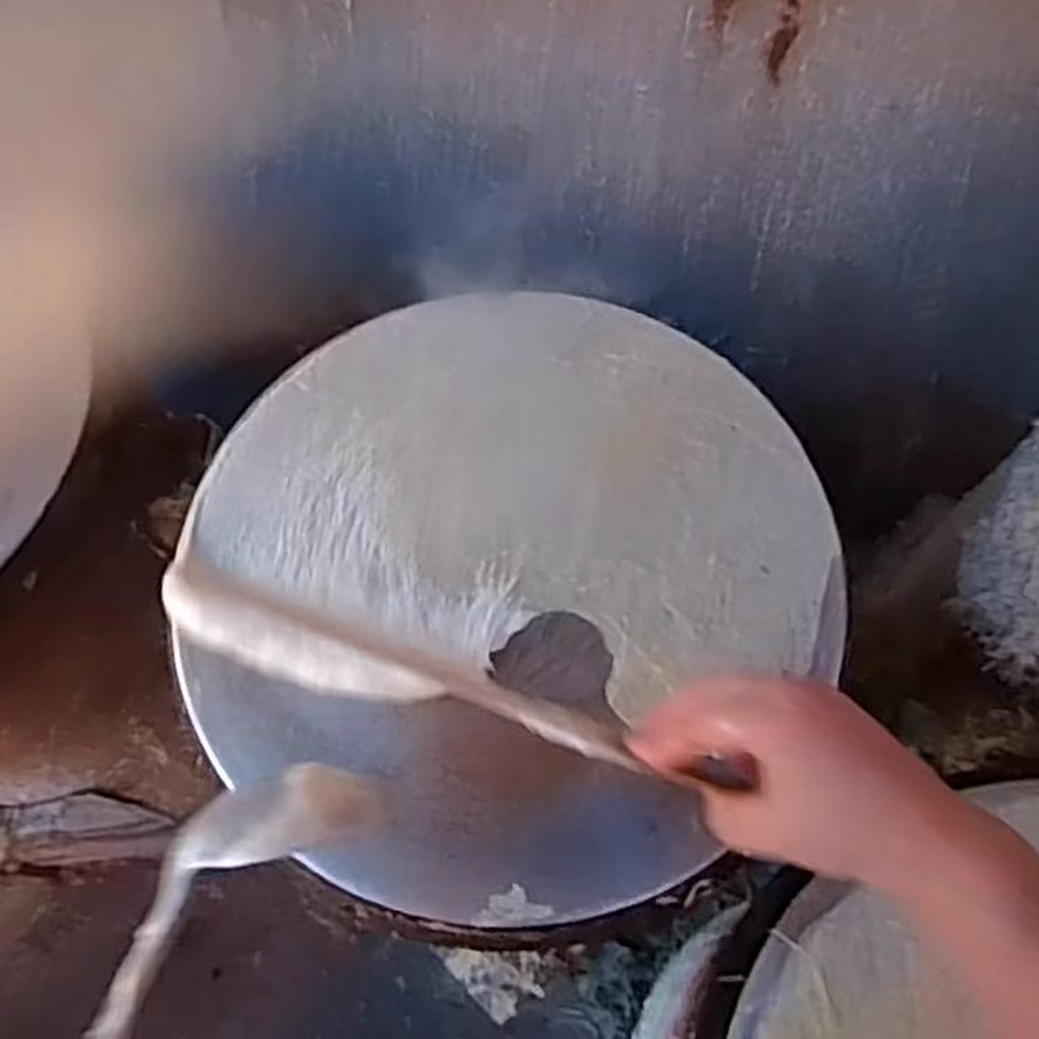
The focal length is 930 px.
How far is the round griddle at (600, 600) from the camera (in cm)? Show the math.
Edge pixels: (171, 625), (847, 625)
Real size ≈ 38.7 cm
Size in pixels = 847 − 171 = 676 px
Depth = focal length × real size / size in pixels = 930 × 38.7 / 676 = 53.2 cm
